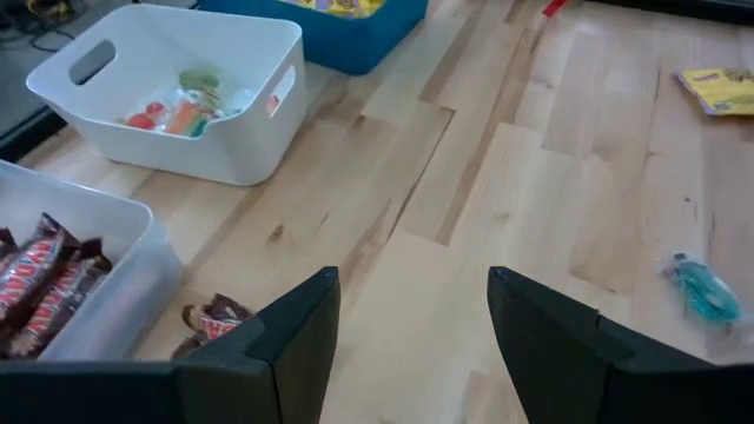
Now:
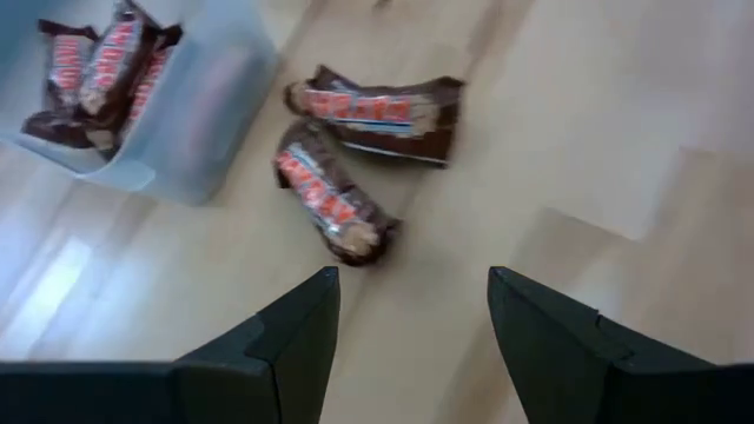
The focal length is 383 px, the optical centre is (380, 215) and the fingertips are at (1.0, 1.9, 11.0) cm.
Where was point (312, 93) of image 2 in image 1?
[206, 322]
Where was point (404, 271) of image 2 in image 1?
out of view
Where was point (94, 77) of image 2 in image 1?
[2, 292]
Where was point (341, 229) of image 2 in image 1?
out of view
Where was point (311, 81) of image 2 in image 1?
[207, 309]
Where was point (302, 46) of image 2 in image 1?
[206, 264]
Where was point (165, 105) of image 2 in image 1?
[79, 325]
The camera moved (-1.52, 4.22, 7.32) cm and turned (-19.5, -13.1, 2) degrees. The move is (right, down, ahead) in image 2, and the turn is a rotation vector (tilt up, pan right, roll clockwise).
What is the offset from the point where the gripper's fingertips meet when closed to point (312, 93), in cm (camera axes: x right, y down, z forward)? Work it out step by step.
Match in image 1: (206, 322)
Lens distortion: small
Corrected for the turn = (206, 322) rotated by (19.5, 13.1, -2) degrees = (309, 190)
Shift in y = 190 − 93 = 97 px
Pixels from centre = 190 − 215 = -25 px
Depth = (focal length × move down − pixels from centre × move ahead) / shift = (383 × 4.22 − (-25) × 7.32) / 97 = (1616.26 − (-183)) / 97 = 1799.26 / 97 = 18.5 cm
Right of the camera = (x − centre x) × depth / focal length = (312 − 380) × 18.5 / 383 = -3.3 cm
Down from the camera = (y − centre y) × depth / focal length = (93 − 215) × 18.5 / 383 = -5.9 cm
From the fingertips = (right, down, depth) − fingertips = (-3.3, -5.9, 18.5) − (1.0, 1.9, 11.0) = (-4.3, -7.8, 7.5) cm
Would closing now pinch that exact spot? no
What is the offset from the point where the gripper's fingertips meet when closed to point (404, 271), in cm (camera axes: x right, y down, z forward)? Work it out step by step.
Match in image 1: out of view, so can't triangulate
Depth ≈ 18.2 cm
Right of the camera = (x − centre x) × depth / focal length = (404 − 380) × 18.2 / 383 = 1.1 cm
Down from the camera = (y − centre y) × depth / focal length = (271 − 215) × 18.2 / 383 = 2.7 cm
From the fingertips = (right, down, depth) − fingertips = (1.1, 2.7, 18.2) − (1.0, 1.9, 11.0) = (0.1, 0.8, 7.2) cm
Would closing now pinch that exact spot? no
